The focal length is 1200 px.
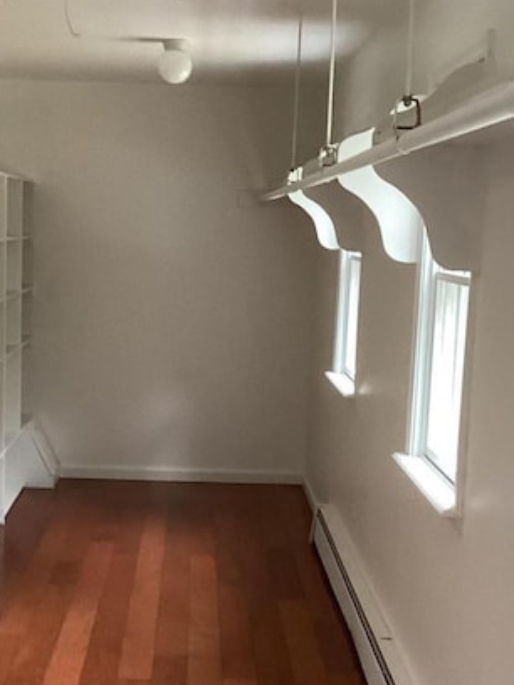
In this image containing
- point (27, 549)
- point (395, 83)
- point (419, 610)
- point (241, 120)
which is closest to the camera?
point (419, 610)

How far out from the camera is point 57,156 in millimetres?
7258

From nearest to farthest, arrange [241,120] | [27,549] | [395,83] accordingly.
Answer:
[395,83]
[27,549]
[241,120]

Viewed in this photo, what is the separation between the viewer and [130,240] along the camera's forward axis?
7366 mm

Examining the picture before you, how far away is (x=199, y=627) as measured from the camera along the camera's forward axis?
4860 mm

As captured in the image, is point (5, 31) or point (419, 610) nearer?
point (419, 610)

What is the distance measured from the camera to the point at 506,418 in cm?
284

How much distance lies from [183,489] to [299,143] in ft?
7.21

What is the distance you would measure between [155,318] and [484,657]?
15.5 ft

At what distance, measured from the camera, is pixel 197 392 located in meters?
7.48

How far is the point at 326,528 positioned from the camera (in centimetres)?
565

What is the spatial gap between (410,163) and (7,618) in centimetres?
282

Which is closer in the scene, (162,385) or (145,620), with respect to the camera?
(145,620)

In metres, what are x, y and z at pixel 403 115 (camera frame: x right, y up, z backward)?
(0.31, 0.48, -2.57)

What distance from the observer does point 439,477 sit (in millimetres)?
3791

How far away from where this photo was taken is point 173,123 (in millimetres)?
7291

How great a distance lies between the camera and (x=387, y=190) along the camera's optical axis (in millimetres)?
4012

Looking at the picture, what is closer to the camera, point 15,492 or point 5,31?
point 5,31

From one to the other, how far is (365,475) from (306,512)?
1872mm

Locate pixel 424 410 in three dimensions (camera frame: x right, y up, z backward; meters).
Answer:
(0.56, -0.23, -4.04)

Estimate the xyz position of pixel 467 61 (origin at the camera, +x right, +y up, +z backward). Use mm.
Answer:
(576, 767, -3352)

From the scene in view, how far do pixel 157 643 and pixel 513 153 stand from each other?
8.67ft

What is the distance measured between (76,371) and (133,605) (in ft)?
8.41
